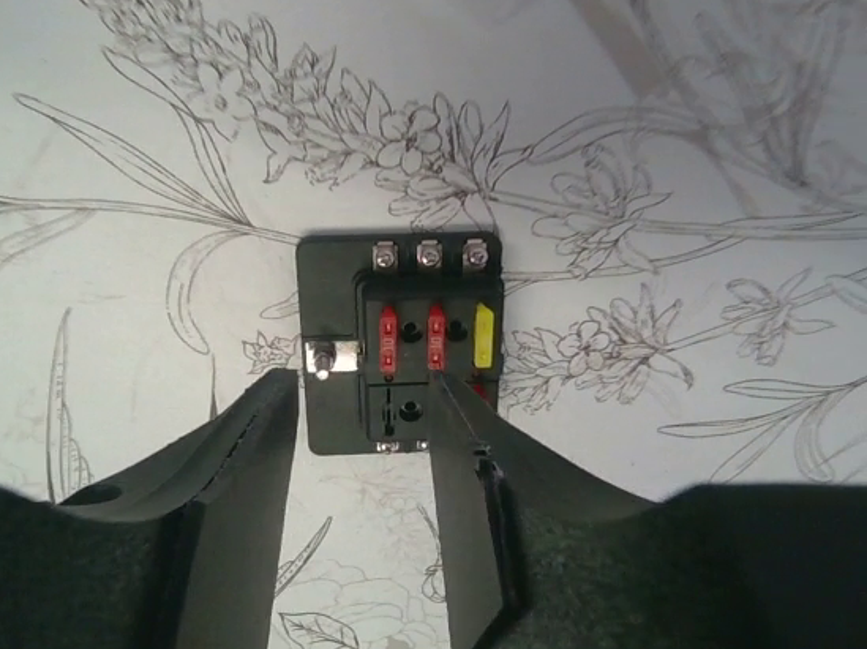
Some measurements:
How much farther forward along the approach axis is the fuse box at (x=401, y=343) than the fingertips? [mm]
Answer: approx. 41 mm
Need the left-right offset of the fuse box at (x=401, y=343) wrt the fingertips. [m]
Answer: 0.016 m to the right
